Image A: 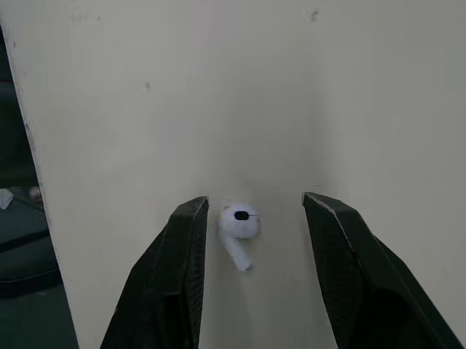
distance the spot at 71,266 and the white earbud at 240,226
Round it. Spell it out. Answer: seven centimetres
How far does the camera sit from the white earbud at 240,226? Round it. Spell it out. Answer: twelve centimetres
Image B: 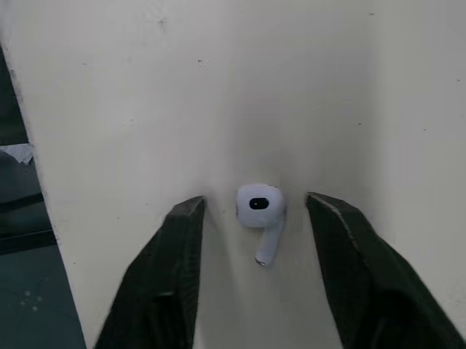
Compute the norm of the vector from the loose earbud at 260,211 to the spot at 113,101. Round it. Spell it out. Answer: six centimetres
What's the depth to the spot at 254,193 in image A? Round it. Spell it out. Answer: twelve centimetres
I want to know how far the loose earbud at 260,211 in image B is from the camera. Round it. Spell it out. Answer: ten centimetres
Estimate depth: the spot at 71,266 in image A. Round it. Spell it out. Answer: twelve centimetres
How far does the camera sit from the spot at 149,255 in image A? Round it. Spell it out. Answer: seven centimetres
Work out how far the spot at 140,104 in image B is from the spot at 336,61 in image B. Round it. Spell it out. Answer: seven centimetres
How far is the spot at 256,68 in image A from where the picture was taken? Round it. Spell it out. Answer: twelve centimetres
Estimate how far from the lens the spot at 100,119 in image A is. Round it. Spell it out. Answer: twelve centimetres
